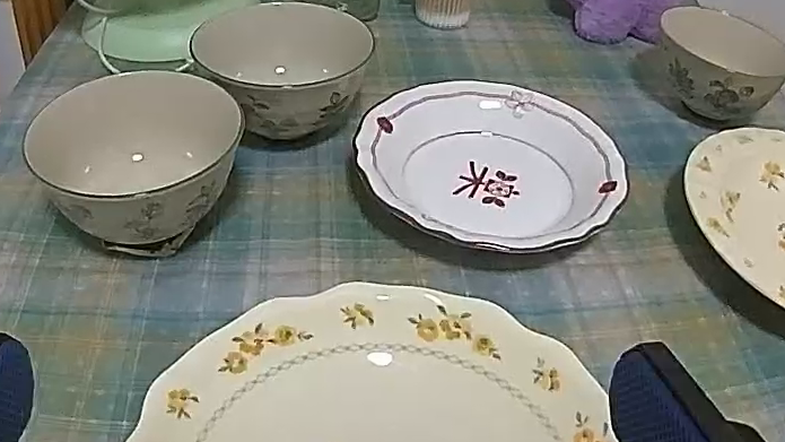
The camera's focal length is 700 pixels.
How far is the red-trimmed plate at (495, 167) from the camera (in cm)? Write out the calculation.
Physical span ~ 17.5 cm
Edge pixels: (356, 132), (624, 199)
Span in the image = sqrt((624 - 356)**2 + (199 - 132)**2) = 276 px
Depth = focal length * physical span / span in the image = 700 * 17.5 / 276 = 44.4 cm
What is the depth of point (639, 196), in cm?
44.3
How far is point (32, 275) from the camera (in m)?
0.380
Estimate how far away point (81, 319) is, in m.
0.356
